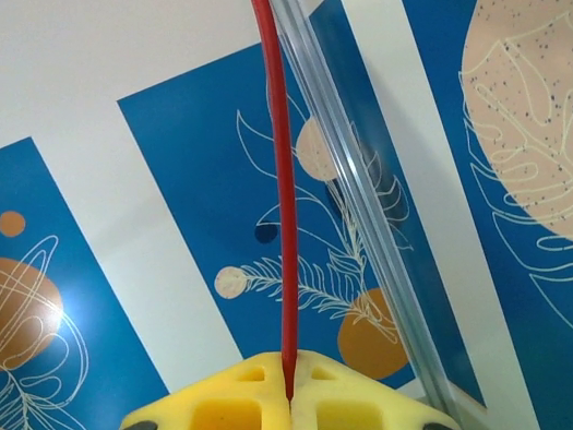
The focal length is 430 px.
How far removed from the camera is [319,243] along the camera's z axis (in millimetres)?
684

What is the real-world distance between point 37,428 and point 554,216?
2.341 feet

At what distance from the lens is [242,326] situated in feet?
2.197

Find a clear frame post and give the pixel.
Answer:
(373, 212)

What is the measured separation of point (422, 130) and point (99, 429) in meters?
0.622

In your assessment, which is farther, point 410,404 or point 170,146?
point 170,146

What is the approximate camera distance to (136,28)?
0.594 meters

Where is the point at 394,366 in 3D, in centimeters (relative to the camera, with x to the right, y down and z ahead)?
(18.7, 26.3, 73.9)

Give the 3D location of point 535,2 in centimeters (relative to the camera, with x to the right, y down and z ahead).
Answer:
(16.6, -14.2, 28.8)

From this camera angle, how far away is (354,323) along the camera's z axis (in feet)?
2.338

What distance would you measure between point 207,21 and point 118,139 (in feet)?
0.692

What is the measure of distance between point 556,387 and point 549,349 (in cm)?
5.0

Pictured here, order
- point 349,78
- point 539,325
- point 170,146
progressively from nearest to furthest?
point 539,325 < point 349,78 < point 170,146

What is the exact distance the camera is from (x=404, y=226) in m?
0.618

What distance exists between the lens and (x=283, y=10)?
2.000 ft

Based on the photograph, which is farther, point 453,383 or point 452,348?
point 453,383

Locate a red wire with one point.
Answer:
(279, 179)

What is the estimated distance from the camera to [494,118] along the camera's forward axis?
1.203ft

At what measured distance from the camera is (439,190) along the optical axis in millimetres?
493
